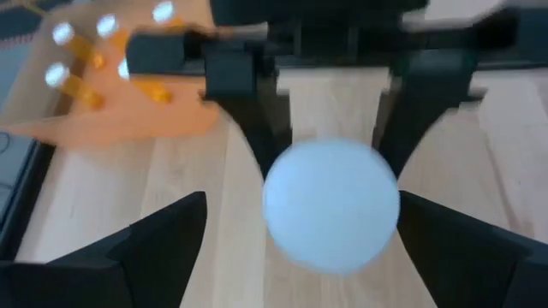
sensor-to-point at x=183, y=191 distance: 11.3in
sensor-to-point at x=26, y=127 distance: 11.8in
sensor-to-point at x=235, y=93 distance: 4.5in
